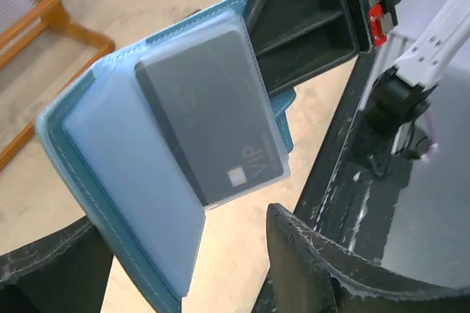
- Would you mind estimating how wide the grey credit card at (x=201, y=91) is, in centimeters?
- 5.3 centimeters
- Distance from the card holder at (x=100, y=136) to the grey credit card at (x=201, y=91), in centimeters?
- 6.5 centimeters
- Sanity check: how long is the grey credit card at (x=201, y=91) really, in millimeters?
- 83 millimeters
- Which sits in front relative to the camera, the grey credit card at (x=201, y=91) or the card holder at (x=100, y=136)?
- The card holder
